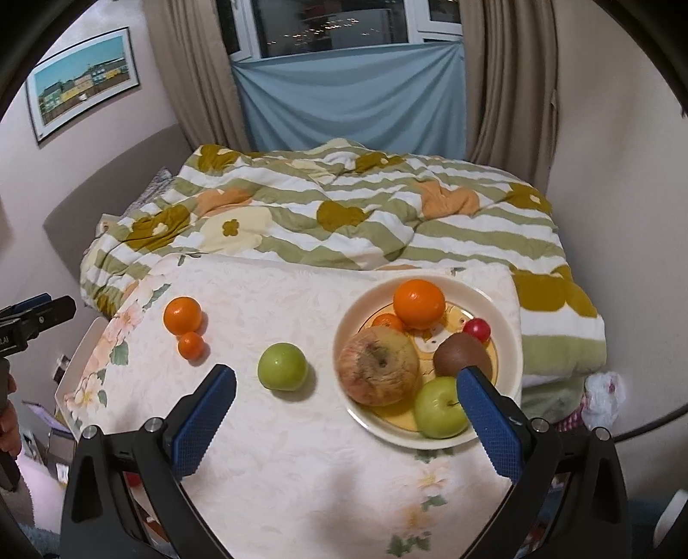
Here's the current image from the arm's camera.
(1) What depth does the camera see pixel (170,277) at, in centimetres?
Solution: About 42.5 cm.
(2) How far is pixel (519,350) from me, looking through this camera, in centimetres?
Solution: About 22.1 cm.
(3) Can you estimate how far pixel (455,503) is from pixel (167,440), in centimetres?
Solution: About 23.6 cm.
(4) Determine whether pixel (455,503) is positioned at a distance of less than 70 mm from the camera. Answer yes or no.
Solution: No.
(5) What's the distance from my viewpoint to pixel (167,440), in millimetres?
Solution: About 55 mm.
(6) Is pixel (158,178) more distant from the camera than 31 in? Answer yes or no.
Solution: Yes.
